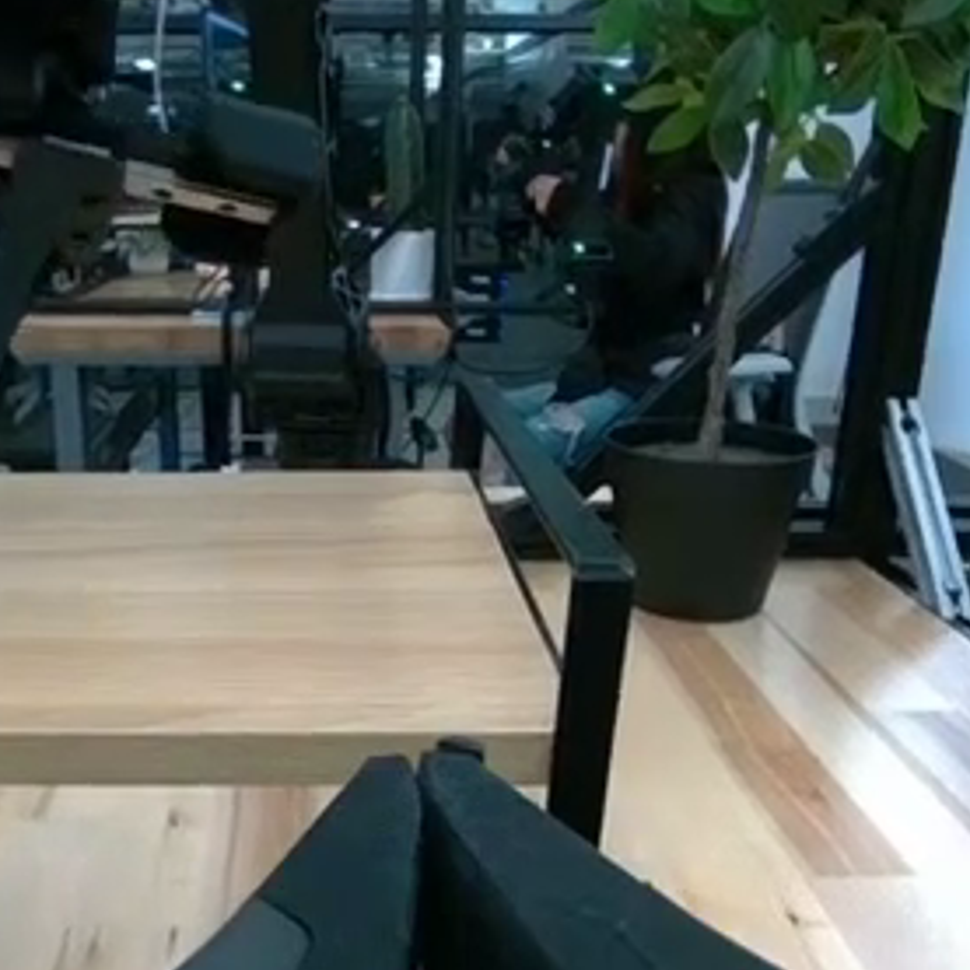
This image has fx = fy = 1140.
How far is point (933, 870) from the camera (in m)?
0.412
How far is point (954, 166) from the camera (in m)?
0.676
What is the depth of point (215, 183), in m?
0.341
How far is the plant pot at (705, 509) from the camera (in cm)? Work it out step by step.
Real size ≈ 9.4 cm
Edge pixels: (710, 460), (710, 621)
Size in the image = 621 − 460 = 161 px
Depth = focal length × real size ÷ size in the image = 1140 × 9.4 ÷ 161 = 66.6 cm
